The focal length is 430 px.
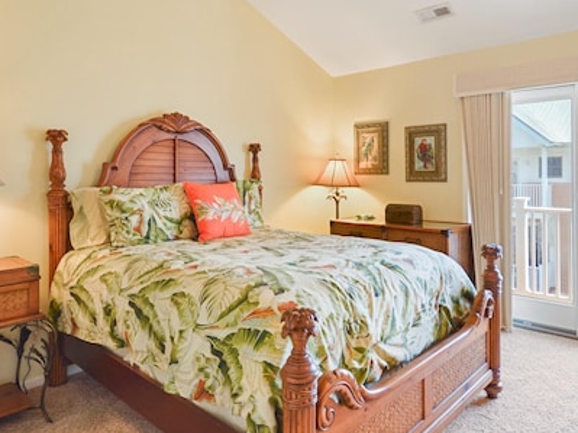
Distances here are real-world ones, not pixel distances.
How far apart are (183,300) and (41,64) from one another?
202cm

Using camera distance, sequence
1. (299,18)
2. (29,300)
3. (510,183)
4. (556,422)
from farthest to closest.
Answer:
(299,18), (510,183), (29,300), (556,422)

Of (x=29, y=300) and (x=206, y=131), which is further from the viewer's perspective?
(x=206, y=131)

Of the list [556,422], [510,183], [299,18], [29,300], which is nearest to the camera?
[556,422]

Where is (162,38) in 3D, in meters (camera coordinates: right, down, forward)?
(-0.96, -1.39, 3.44)

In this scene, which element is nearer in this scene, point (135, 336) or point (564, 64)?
point (135, 336)

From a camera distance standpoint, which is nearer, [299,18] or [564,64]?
[564,64]

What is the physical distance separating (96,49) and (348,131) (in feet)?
8.03

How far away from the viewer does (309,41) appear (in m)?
4.23

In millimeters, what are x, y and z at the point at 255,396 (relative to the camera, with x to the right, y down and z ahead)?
(-98, 577, 1469)

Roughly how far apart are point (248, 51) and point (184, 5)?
2.18ft

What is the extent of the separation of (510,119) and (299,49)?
2211mm

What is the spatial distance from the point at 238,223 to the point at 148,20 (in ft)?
5.51

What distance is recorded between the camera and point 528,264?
361cm

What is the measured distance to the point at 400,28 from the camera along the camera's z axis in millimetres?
3568

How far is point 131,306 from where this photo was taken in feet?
7.18

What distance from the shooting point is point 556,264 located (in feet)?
11.3

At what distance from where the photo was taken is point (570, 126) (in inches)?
122

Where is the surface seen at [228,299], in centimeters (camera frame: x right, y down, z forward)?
(-22, 31, 172)

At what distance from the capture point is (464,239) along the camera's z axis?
11.7 ft

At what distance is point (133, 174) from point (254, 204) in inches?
37.8

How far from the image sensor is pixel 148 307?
208 cm

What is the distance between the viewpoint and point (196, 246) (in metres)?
2.74
